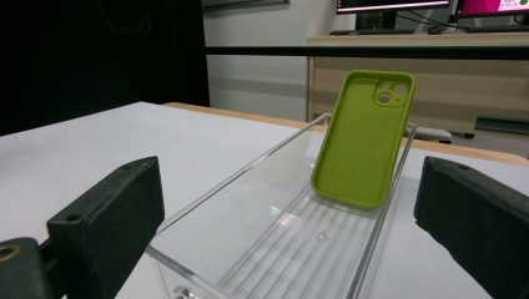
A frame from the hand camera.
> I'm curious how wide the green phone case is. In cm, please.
7.4 cm
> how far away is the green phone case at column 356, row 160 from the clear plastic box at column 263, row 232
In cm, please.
12.1 cm
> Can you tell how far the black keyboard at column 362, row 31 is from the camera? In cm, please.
148.3 cm
